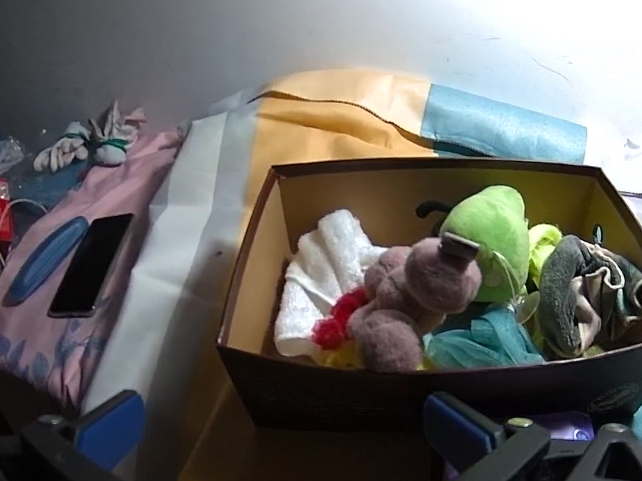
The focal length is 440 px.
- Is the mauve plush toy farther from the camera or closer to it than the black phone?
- Closer
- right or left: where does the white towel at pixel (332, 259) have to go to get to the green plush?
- Right
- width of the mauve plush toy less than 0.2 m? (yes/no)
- Yes
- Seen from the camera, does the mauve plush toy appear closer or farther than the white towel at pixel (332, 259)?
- Closer
